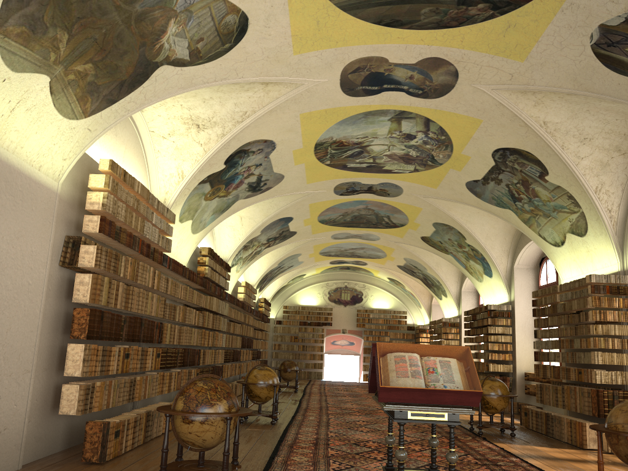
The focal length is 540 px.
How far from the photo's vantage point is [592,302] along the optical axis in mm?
12225

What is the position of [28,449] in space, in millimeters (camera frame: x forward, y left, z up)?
(8010, 4206, -2997)

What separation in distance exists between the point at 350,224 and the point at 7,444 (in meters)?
18.4

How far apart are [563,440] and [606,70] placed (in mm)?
8257

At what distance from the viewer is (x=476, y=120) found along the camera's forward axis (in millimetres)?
12586

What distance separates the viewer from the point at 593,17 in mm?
8333

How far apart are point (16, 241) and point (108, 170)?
212cm

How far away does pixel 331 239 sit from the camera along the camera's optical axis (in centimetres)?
2736

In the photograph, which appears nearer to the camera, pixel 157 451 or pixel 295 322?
pixel 157 451

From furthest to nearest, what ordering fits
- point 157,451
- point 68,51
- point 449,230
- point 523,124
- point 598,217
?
point 449,230
point 598,217
point 523,124
point 157,451
point 68,51

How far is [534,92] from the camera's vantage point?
1087 cm

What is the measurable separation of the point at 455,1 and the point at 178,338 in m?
9.67

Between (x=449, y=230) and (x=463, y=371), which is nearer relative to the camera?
(x=463, y=371)

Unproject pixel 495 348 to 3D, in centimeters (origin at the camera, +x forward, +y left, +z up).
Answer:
(1973, -658, -369)

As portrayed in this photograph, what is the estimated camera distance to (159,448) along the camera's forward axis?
9.68 metres

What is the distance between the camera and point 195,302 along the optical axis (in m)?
15.1

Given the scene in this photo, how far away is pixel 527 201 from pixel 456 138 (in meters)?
3.04

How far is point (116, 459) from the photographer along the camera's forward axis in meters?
8.55

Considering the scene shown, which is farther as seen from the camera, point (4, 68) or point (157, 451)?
point (157, 451)

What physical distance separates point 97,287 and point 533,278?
1636 cm

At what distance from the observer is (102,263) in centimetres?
882

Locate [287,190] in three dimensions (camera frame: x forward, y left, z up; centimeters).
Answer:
(1785, 88, 184)

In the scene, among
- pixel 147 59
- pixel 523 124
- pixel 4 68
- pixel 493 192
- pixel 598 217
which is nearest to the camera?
pixel 4 68
